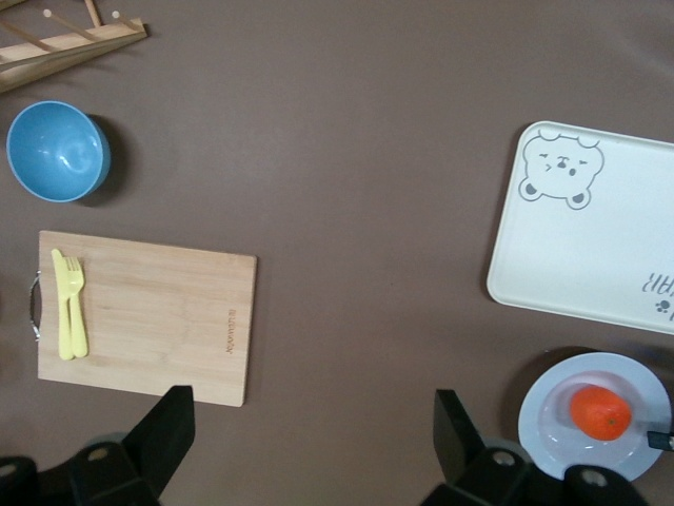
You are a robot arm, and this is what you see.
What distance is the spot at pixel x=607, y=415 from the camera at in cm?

56.4cm

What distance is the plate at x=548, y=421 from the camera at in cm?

61.9cm

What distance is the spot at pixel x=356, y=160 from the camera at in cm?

59.2cm

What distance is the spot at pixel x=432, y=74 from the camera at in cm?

57.2cm

